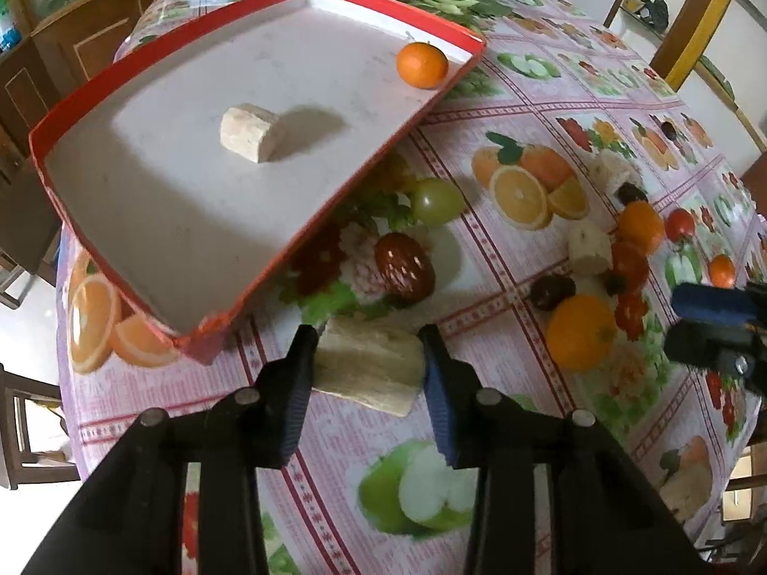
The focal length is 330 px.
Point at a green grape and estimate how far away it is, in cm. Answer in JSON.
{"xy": [437, 201], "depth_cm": 14.6}
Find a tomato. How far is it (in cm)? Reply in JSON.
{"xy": [630, 260], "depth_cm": 13.7}
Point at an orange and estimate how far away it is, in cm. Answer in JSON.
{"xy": [422, 66], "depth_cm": 18.5}
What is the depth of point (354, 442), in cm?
10.7
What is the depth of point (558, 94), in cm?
24.6
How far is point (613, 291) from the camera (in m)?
0.139
